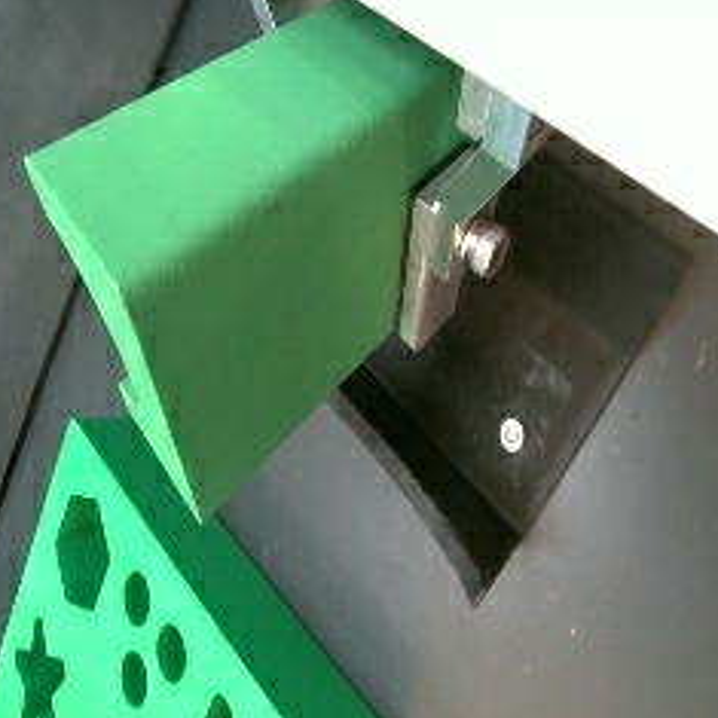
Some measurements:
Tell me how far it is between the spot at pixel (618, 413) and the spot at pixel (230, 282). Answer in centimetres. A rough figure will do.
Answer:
Around 17 centimetres
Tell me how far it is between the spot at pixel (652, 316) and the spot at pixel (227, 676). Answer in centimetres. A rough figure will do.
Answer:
Around 22 centimetres
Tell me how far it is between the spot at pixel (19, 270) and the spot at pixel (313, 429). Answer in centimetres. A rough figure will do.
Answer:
Around 26 centimetres
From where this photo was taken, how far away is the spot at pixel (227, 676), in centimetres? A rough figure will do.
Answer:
Around 22 centimetres
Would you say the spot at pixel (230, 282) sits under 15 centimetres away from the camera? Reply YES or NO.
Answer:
YES
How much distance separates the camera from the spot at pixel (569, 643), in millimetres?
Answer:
Around 201 millimetres
